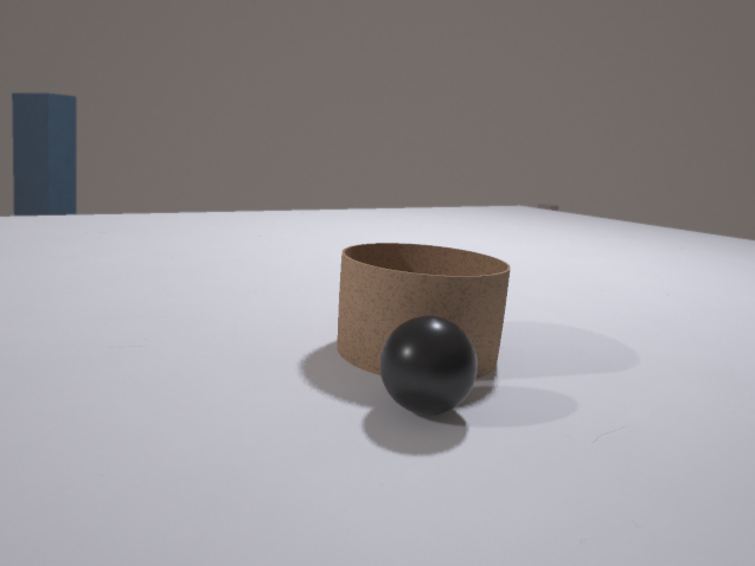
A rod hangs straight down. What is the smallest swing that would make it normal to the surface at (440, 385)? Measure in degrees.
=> 88
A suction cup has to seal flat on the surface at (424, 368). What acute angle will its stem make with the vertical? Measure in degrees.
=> 75
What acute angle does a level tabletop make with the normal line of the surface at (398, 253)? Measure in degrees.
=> 0
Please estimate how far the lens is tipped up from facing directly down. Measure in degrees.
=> 77
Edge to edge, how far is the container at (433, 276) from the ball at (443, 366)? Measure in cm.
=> 1.0
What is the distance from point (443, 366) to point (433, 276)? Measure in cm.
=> 5.4
